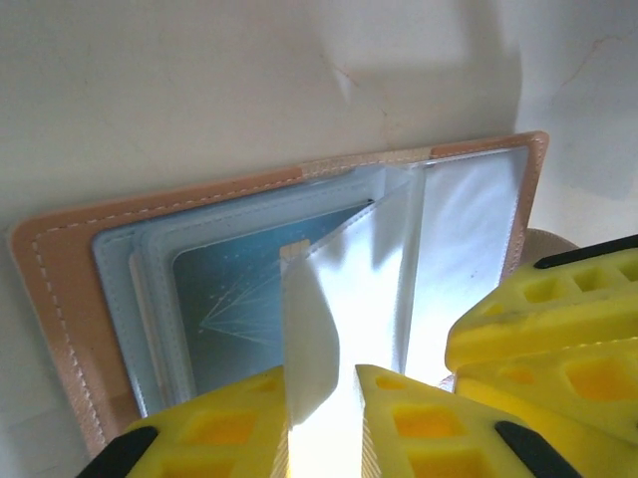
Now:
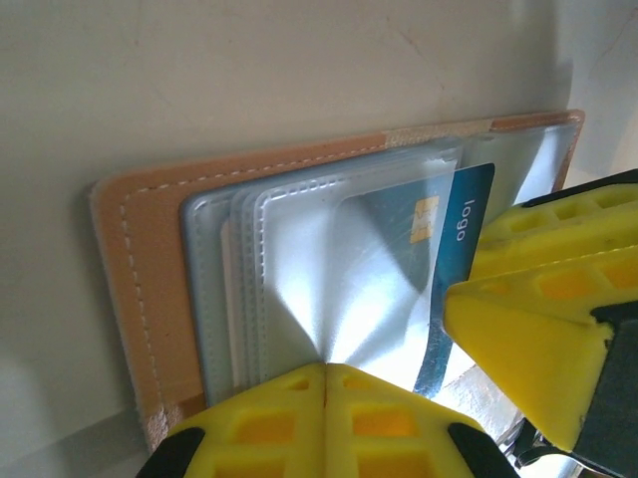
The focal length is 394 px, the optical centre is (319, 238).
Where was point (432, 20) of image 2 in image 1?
[368, 54]
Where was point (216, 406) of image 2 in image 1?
on the gripper
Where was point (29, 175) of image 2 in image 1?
out of view
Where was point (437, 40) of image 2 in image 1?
[375, 72]
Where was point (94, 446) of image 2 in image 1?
[40, 436]
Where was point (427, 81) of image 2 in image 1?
[367, 109]
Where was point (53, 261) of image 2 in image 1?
out of view
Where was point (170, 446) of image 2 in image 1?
on the gripper
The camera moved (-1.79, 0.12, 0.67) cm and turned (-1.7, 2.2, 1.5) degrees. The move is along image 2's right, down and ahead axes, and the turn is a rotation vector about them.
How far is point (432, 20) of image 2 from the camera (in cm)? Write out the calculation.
Same point in image 1: (368, 54)
Lens distortion: small
With the camera's turn undone = (368, 54) rotated by (1.7, -2.2, -1.5) degrees = (348, 39)
Parallax in x = 348 − 432 = -84 px
Pixels from centre = 348 − 319 = 29 px
Depth = (focal length × move right − pixels from centre × move ahead) / parallax = (394 × (-1.79) − 29 × 0.67) / (-84) = (-705.26 − 19.43) / (-84) = -724.69 / (-84) = 8.6 cm
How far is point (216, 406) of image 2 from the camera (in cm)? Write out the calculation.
Same point in image 1: it moves with the camera, so can't triangulate
Depth ≈ 7.1 cm
